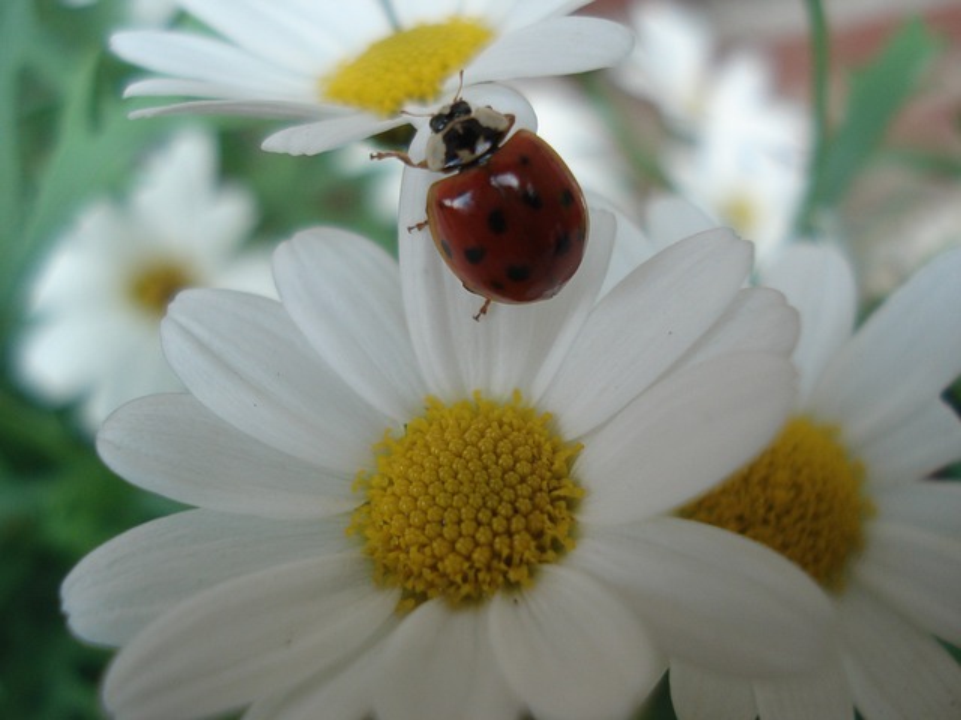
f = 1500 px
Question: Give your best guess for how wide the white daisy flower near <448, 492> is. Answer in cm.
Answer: ~2.7 cm

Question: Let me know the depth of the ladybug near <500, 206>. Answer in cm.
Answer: ~5.6 cm

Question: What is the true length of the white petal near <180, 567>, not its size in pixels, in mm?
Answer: ~10 mm

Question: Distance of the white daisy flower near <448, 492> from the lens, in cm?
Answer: ~5.7 cm

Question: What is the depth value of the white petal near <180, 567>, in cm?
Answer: ~5.4 cm

